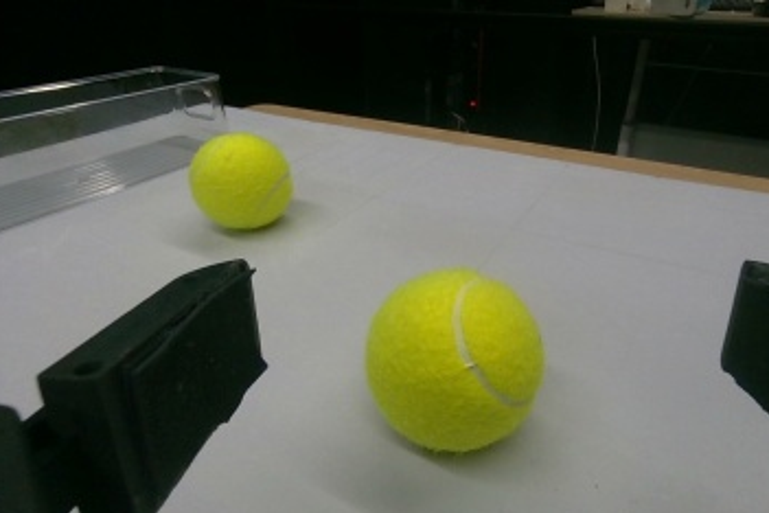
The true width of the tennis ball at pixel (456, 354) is 2.4 in.
